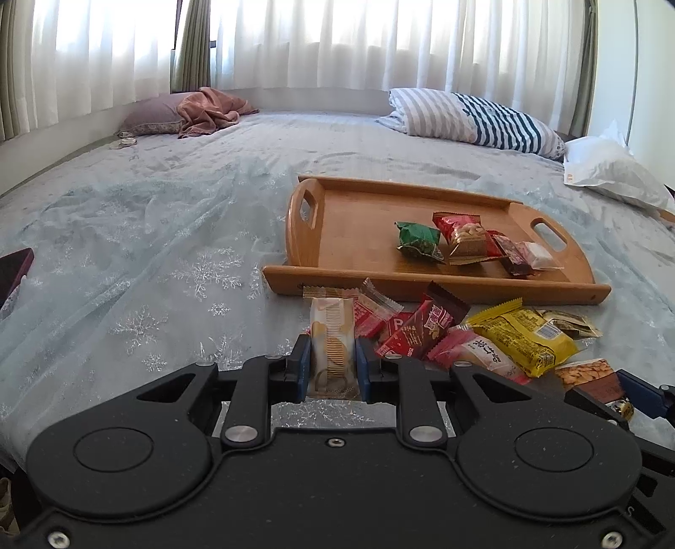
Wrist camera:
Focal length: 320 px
### How far apart, point to point, are the point at (235, 470) and the point at (535, 37) in feet? Leave out the unit.
7.1

### depth from camera for the point at (535, 37)
Give it in feet. Leave out the unit.
3.9

### Roughly how far is the point at (507, 390) from the point at (182, 293) in the actual scene in feet? Leave out the unit.
0.8

